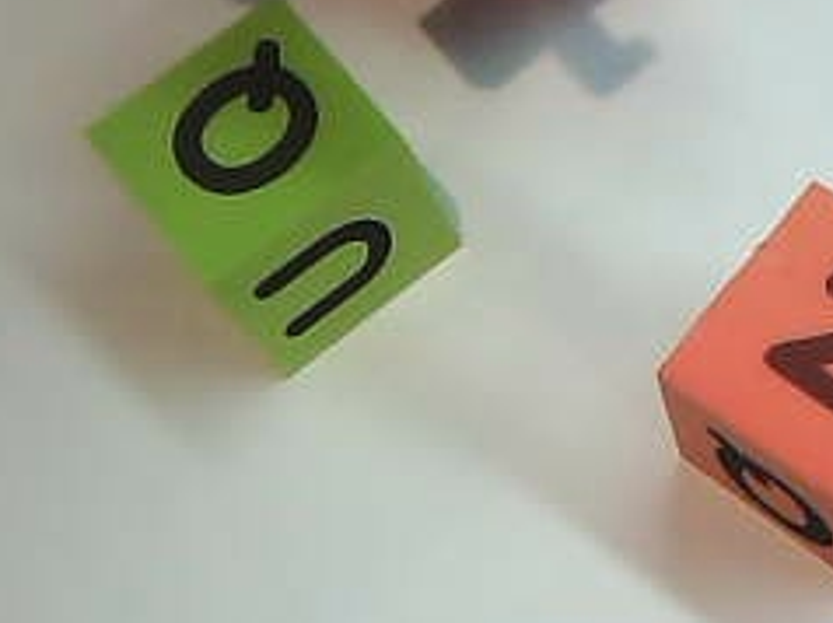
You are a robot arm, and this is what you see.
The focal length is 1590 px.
Query: To place the lime-green foam cube at (257, 152) at the horizontal centre of the image, should we move it left or right?
A) left
B) right
Result: B
Query: Is the lime-green foam cube at (257, 152) too wide for the fingers, given they open to 0.02 m?
A) No
B) Yes
Result: B
